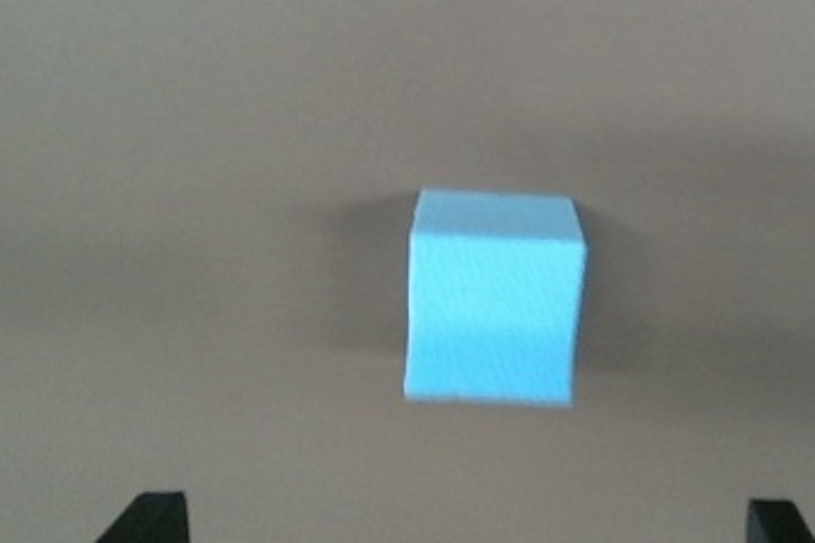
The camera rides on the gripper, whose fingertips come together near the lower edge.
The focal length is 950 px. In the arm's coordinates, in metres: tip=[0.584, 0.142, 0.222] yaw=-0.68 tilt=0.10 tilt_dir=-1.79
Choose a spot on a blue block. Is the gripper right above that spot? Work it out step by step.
Blue block: pixel (498, 294)
Where the gripper would land: (481, 255)
Offset right in the image ≈ 0.005 m
Offset up in the image ≈ -0.014 m
Image right, in the arm's axes = (cos(yaw), sin(yaw)) = (cos(-0.68), sin(-0.68)) = (0.778, -0.629)
Image up, in the arm's axes = (-sin(yaw), cos(yaw)) = (0.629, 0.778)
Move = offset right × image right + offset up × image up = 0.005 × (0.778, -0.629) + (-0.014) × (0.629, 0.778) = (-0.005, -0.014) m
Target = tip + move = (0.584, 0.142) + (-0.005, -0.014) = (0.579, 0.128) m
Distance to move = √((-0.005)² + (-0.014)²) = 0.015 m
Lined up (within 0.02 m)? 0.015 < 0.02, so yes
